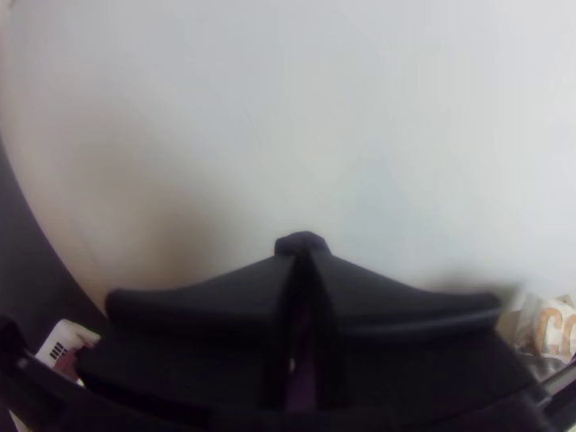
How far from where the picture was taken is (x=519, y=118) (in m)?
0.319

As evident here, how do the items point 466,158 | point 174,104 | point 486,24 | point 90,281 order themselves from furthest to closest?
point 90,281
point 174,104
point 466,158
point 486,24

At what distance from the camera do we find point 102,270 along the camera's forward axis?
97.8 cm

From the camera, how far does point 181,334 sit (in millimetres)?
39

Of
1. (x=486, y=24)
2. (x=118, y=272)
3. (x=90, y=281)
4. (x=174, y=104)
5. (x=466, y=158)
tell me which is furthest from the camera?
(x=90, y=281)

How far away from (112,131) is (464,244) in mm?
840

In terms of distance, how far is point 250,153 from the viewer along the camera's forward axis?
486mm

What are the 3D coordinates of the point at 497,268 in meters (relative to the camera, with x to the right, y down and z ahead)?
(0.492, 0.143, 0.510)

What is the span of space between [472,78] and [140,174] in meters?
0.707

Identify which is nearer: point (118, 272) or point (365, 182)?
point (365, 182)

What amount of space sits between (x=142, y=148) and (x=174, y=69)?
0.207 metres

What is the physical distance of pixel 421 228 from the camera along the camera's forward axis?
495 mm

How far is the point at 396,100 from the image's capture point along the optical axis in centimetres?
37.1

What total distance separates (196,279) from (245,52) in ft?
2.052

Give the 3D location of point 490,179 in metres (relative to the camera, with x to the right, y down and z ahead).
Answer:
(0.369, -0.056, 0.400)

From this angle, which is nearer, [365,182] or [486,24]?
[486,24]

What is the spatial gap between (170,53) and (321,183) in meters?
0.376

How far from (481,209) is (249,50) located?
1.681ft

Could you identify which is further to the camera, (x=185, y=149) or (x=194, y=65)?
(x=185, y=149)

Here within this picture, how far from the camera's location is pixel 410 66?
335 millimetres

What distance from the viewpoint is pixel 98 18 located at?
382 millimetres

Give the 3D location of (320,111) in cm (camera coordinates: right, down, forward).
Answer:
(5.1, -16.6, 41.3)

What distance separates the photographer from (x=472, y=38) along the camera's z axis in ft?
0.909
